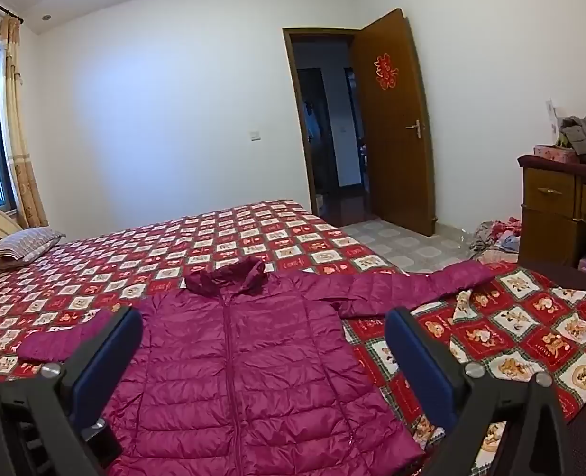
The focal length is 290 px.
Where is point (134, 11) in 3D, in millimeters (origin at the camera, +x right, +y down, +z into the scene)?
(-1417, -2130, 1791)

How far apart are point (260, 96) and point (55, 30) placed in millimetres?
2275

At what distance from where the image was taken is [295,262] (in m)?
0.836

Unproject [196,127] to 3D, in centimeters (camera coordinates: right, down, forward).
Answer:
(-82.4, -95.9, 230.2)

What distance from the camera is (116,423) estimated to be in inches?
12.14

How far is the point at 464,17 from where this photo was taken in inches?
51.89

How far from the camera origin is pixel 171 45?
2.023 m

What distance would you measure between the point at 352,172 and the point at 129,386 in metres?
4.566

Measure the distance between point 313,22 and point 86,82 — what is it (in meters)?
2.263

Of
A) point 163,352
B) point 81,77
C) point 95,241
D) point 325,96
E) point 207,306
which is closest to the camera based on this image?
point 163,352

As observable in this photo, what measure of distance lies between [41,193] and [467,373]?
2.924 m

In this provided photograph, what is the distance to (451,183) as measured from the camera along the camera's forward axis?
2.099m

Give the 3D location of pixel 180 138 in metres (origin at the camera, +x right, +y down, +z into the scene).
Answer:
(-0.961, -0.859, 2.279)

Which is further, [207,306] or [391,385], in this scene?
[207,306]

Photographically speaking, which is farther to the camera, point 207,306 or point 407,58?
point 407,58

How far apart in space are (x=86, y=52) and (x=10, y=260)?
2.008 metres

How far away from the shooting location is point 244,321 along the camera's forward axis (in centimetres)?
55.3

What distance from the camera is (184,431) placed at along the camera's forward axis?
0.313m

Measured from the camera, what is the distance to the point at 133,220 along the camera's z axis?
2.300 metres

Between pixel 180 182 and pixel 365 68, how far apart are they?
213.2 centimetres

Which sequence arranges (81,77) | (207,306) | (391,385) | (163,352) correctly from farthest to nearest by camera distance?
(81,77), (207,306), (163,352), (391,385)

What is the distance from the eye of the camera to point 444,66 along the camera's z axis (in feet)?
5.686
